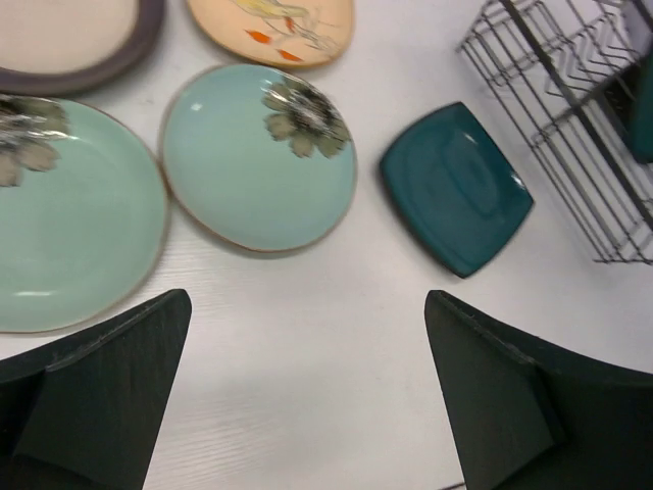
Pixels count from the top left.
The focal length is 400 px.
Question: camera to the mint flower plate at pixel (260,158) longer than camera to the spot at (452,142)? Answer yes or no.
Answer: No

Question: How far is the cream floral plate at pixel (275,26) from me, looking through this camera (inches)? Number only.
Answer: 17.5

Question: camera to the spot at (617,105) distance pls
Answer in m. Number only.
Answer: 0.624

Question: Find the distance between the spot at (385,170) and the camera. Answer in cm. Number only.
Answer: 43.9

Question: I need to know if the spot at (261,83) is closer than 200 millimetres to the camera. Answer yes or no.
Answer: No

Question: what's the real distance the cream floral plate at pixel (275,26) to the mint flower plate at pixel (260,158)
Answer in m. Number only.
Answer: 0.162

